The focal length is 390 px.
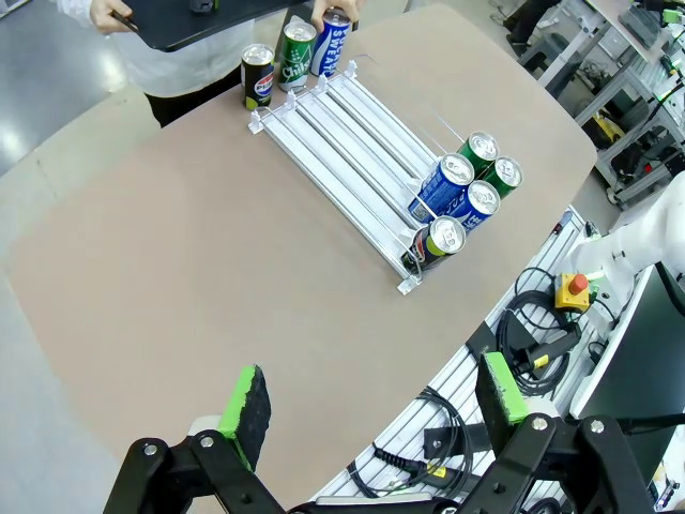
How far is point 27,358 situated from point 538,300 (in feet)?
5.62

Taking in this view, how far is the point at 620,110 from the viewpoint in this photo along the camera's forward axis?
1959 millimetres

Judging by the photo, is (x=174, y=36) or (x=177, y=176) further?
(x=177, y=176)

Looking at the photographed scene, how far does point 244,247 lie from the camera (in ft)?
1.83

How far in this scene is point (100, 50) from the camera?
5.332ft

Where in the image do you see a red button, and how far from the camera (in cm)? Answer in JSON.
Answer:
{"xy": [577, 285], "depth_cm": 72.7}

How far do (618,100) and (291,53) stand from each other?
2464mm

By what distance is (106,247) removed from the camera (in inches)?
20.11

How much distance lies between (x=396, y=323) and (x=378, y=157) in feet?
0.92

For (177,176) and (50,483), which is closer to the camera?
(177,176)

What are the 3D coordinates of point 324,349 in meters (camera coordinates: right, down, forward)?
(-0.024, 0.124, 0.538)

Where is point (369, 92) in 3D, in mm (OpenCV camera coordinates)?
(54, -325, 699)

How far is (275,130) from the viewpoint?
24.41 inches

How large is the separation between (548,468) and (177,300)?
51.6 cm

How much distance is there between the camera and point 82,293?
1.586 ft

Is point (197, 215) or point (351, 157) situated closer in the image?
point (197, 215)

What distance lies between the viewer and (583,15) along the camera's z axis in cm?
144.3

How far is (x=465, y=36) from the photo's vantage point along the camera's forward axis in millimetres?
839
